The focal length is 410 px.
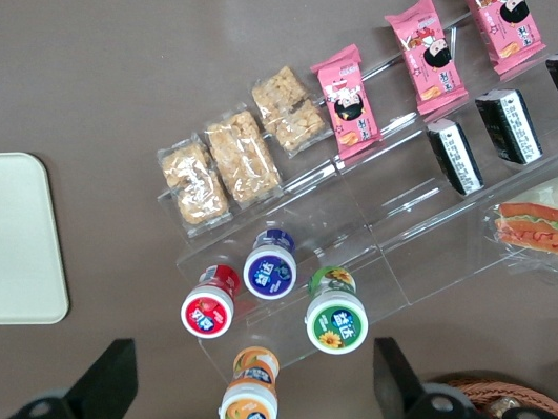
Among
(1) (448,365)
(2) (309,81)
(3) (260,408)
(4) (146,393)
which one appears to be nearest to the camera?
(3) (260,408)

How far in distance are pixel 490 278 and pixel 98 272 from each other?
1.914 ft

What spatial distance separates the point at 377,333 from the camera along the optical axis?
61.6cm

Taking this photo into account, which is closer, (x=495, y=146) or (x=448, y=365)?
(x=495, y=146)

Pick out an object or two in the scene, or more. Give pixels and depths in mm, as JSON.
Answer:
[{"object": "green gum", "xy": [335, 314], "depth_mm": 357}, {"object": "orange-lidded bottle", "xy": [250, 397], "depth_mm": 384}]

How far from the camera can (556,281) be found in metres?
0.577

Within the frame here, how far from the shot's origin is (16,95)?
56.1 centimetres

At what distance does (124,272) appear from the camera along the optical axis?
2.018 ft

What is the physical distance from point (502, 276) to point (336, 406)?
32.7 cm

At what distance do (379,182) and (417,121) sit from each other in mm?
95

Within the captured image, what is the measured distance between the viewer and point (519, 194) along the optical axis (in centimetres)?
39.4

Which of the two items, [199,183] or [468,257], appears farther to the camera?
[468,257]

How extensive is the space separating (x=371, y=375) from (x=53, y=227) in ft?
1.749

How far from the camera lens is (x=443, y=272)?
585 mm

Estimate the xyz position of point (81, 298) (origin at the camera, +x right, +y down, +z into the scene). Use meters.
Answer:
(-0.306, 0.138, 0.630)

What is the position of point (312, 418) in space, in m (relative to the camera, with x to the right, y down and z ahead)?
(0.055, 0.338, 0.658)

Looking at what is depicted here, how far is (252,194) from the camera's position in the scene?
522mm

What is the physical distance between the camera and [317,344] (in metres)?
0.367
